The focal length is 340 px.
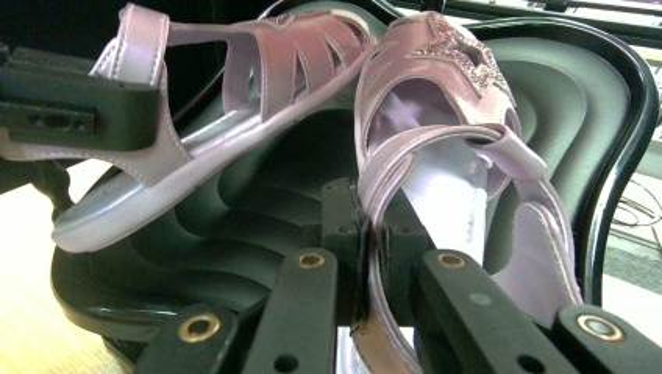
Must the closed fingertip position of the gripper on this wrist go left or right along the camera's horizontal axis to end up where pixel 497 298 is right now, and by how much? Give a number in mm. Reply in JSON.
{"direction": "right", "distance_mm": 20}

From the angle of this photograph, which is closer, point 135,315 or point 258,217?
point 135,315

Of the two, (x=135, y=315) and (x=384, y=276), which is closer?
(x=384, y=276)

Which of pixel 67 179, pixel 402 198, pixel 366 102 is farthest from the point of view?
pixel 67 179

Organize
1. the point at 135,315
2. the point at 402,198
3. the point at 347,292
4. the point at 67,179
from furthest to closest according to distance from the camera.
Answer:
the point at 67,179 → the point at 135,315 → the point at 402,198 → the point at 347,292

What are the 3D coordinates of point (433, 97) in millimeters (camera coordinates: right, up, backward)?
(37, 32, -121)

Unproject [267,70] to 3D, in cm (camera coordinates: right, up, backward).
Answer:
(-2.6, 4.9, -14.4)

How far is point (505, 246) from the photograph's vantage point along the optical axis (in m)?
0.166

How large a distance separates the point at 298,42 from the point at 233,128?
4.9 centimetres

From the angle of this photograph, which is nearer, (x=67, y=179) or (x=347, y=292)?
(x=347, y=292)

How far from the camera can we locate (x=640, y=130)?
182 mm

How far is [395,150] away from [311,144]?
12.3cm

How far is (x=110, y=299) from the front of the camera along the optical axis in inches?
6.57

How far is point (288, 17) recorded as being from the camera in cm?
16.0

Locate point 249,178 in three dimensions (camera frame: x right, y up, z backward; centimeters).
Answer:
(-5.1, 0.5, -21.6)

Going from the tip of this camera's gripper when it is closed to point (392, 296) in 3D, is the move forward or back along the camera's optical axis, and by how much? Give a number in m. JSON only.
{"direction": "back", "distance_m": 0.031}

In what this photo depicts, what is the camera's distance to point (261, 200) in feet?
0.671

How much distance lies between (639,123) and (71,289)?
0.314 m

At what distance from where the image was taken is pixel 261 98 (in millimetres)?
148

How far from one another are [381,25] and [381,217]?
0.220 meters

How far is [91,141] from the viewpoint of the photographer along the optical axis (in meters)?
0.112

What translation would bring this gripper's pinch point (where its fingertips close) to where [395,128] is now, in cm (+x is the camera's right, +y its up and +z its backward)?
(1.8, 3.0, -2.6)

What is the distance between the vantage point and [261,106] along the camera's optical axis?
14.8 cm

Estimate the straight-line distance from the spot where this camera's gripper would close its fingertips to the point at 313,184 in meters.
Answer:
0.095

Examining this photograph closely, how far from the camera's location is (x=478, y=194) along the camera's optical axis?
13.2cm

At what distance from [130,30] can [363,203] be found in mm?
97

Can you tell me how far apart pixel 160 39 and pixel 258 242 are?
0.109 metres
